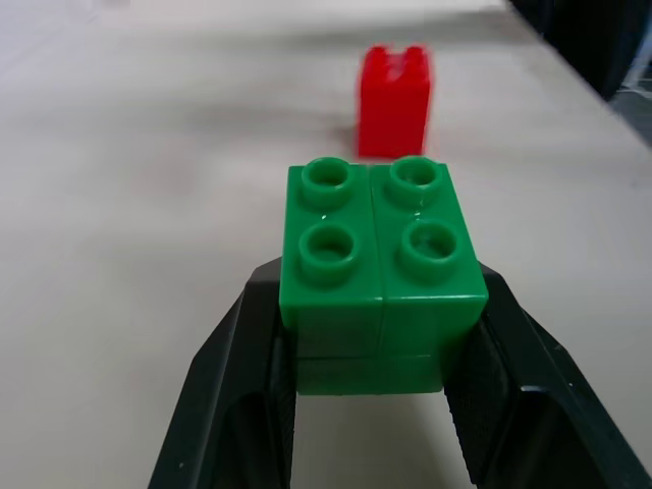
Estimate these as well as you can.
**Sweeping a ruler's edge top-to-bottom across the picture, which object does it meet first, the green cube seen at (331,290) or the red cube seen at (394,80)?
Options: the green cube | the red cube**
the red cube

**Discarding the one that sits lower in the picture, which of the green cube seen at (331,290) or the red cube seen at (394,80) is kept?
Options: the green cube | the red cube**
the red cube

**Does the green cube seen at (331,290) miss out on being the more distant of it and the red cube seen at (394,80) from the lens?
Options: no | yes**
yes

